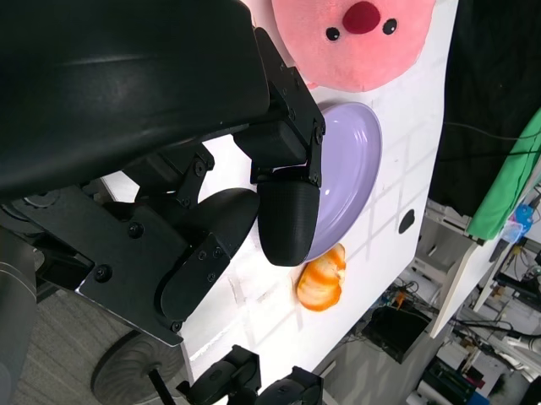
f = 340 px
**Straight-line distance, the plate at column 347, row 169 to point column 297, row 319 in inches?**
10.5 inches

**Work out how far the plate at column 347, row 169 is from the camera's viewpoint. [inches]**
17.6 inches

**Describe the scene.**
A black robot gripper is over a white table that holds a purple plate, a pink plush toy with a face and a small orange and white object that looks like bread. Another black mechanical part shows at the bottom edge. Beyond the table is a cluttered room with cables, equipment and a green surface.

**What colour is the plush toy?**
The plush toy is pink.

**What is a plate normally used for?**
A plate is normally used for serving and holding food.

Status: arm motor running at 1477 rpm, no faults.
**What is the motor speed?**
The motor is running at 1477 rpm.

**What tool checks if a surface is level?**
A spirit level.

